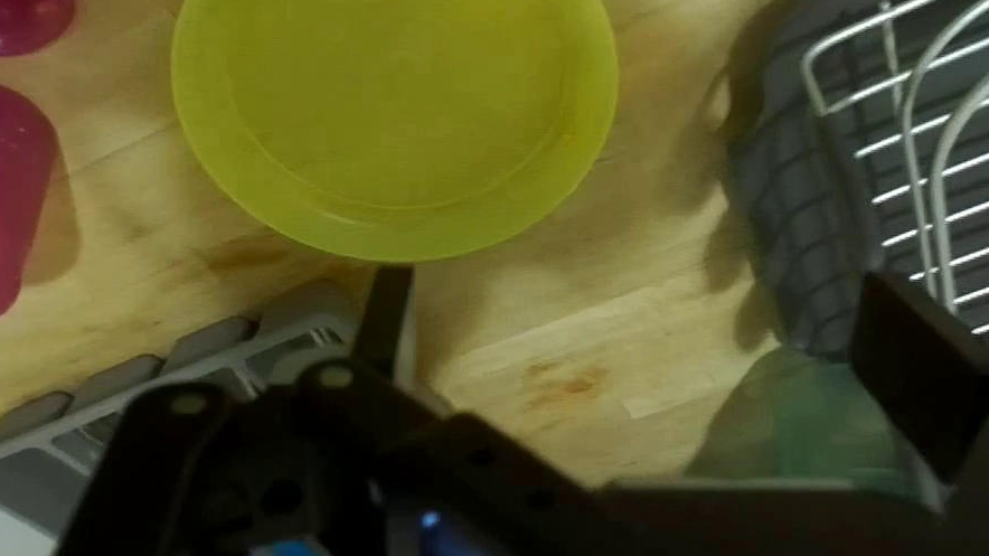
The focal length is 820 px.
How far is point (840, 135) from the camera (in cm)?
31.0
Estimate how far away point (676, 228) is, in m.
0.43
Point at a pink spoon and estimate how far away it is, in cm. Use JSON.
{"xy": [6, 12], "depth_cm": 30.9}
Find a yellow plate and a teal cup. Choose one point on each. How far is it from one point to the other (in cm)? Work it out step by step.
Yellow plate: at (397, 68), depth: about 35.7 cm
Teal cup: at (828, 432), depth: about 42.2 cm
Offset in the image plane: about 27.8 cm
Depth offset = 42.2 - 35.7 = 6.5 cm
Total distance = sqrt(offset in the image plane^2 + depth offset^2) = sqrt(27.8^2 + 6.5^2) = 28.5 cm
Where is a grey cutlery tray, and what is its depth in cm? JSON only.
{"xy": [35, 477], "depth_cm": 47.2}
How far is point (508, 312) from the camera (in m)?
0.47
